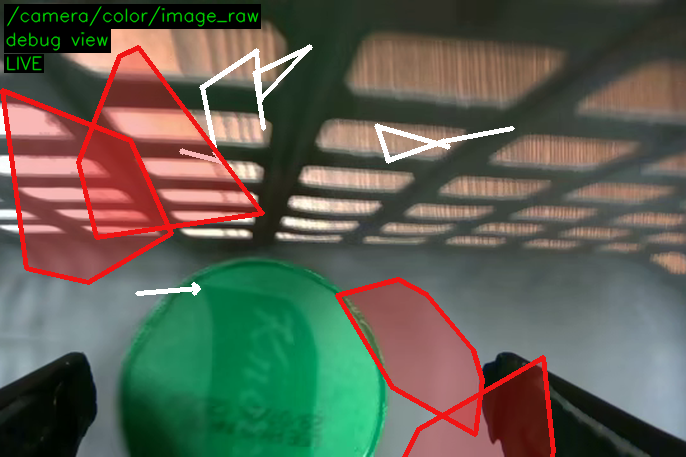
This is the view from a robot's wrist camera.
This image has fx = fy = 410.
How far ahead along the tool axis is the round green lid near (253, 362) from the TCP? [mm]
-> 10 millimeters
